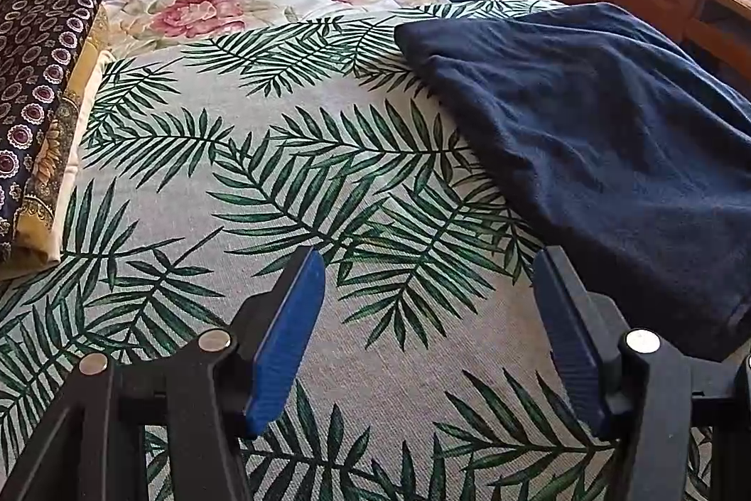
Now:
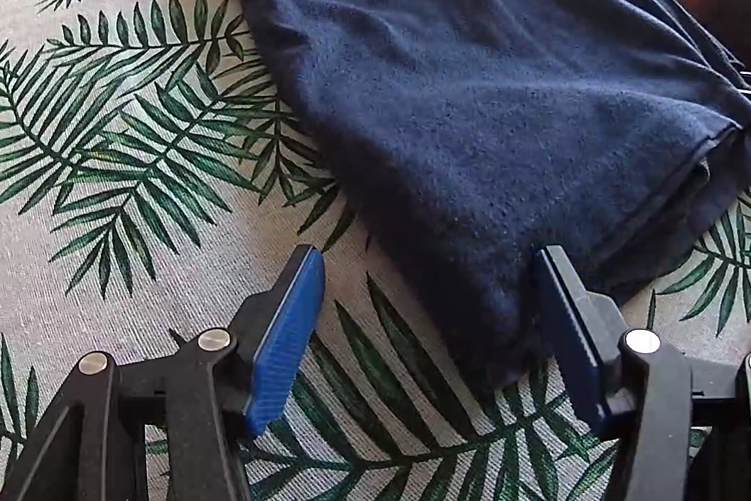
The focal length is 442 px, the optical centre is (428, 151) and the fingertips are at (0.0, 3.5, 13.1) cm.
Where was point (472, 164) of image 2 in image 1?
[659, 260]
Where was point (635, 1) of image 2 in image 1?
[740, 126]
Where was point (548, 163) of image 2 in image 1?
[701, 259]
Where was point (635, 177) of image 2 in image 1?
[750, 268]
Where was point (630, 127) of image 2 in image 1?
[744, 233]
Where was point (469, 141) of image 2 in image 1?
[654, 245]
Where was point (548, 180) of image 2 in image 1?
[703, 271]
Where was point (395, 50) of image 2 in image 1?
[587, 174]
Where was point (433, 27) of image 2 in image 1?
[605, 154]
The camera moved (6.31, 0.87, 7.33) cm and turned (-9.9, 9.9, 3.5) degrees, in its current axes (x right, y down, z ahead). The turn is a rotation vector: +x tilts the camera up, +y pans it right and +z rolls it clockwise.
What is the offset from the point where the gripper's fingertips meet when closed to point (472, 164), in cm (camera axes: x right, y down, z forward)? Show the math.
In image 1: (659, 260)
Lens distortion: too large to triangulate
Depth by eye ≈ 12.8 cm
Right of the camera = (x − centre x) × depth ÷ focal length = (472 − 428) × 12.8 ÷ 442 = 1.3 cm
Down from the camera = (y − centre y) × depth ÷ focal length = (164 − 151) × 12.8 ÷ 442 = 0.4 cm
From the fingertips = (right, down, depth) − fingertips = (1.3, 0.4, 12.8) − (0.0, 3.5, 13.1) = (1.3, -3.1, -0.3) cm
Between the fingers? no
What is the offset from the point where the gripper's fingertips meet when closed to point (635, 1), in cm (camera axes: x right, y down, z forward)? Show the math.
In image 1: (740, 126)
Lens distortion: too large to triangulate
Depth by eye ≈ 22.6 cm
Right of the camera ≈ 12.0 cm
Down from the camera ≈ -8.7 cm
From the fingertips = (right, down, depth) − fingertips = (12.0, -8.7, 22.6) − (0.0, 3.5, 13.1) = (12.0, -12.2, 9.5) cm
Between the fingers? no
